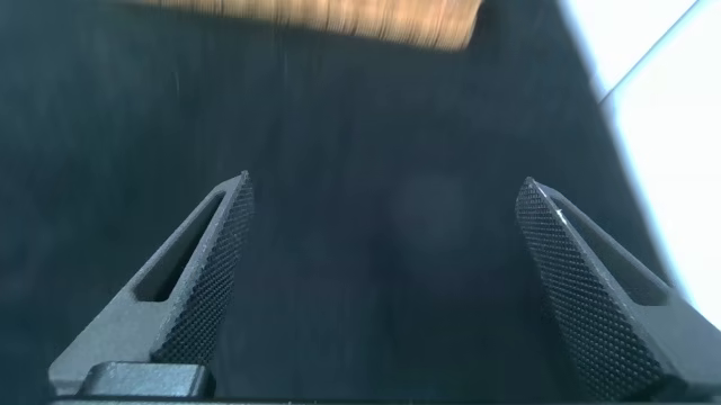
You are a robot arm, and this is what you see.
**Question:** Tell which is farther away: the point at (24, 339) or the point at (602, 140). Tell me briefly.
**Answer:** It's the point at (602, 140).

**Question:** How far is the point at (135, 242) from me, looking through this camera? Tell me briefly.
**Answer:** Roughly 9.2 inches.

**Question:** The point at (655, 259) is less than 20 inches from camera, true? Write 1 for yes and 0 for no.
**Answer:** 1

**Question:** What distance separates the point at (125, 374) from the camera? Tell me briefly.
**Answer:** 2.5 inches, roughly.

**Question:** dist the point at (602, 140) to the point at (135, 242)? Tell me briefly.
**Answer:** Somewhere around 15.6 inches.

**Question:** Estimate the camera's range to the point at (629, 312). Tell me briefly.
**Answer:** 2.9 inches or so.

